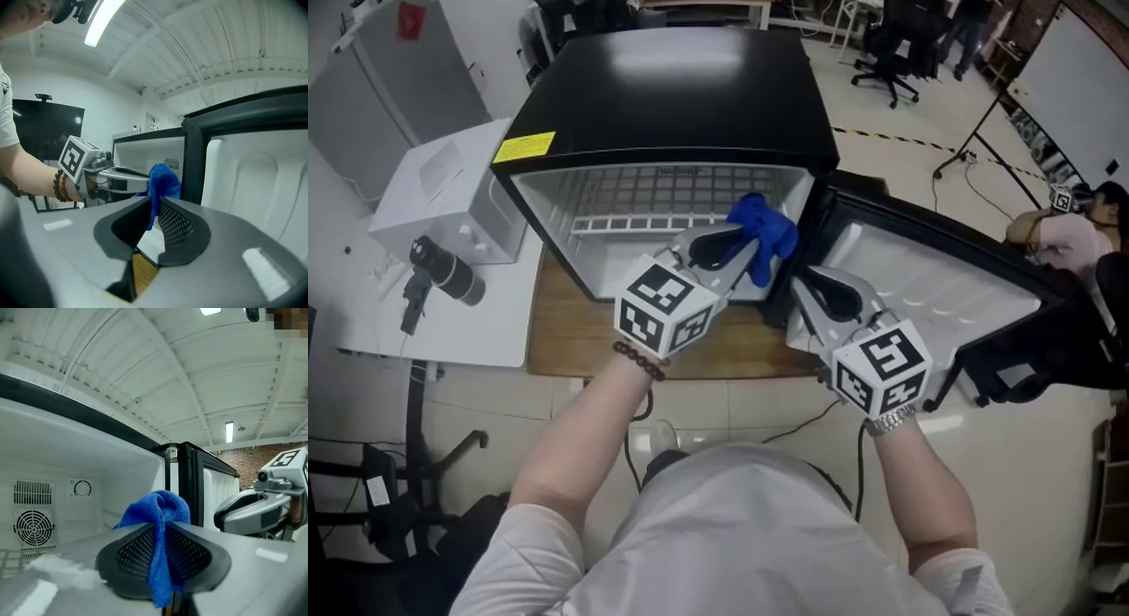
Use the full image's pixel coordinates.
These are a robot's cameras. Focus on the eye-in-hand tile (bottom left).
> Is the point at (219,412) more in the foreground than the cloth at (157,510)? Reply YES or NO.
NO.
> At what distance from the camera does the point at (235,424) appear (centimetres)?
254.9 cm.
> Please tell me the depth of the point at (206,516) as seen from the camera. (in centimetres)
15.3 cm.
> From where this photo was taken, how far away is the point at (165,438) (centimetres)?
387.0 cm.
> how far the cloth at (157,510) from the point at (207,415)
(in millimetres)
2997 mm.
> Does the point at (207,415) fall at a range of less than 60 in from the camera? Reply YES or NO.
NO.
